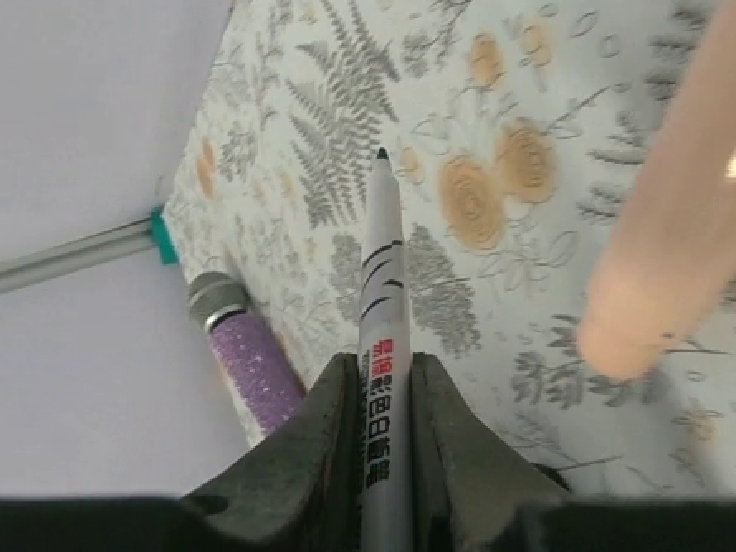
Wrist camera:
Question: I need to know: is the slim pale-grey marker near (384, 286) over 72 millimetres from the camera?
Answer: Yes.

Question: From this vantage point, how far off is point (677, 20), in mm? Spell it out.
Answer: One hundred seventy-six millimetres.

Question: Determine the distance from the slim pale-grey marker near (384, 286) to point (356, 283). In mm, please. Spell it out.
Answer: Two hundred sixty-two millimetres.

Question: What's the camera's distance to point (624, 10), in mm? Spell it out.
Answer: One hundred eighty-nine millimetres.

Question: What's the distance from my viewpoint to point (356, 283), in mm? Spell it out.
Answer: Four hundred six millimetres.

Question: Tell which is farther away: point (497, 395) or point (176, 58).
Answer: Point (176, 58).

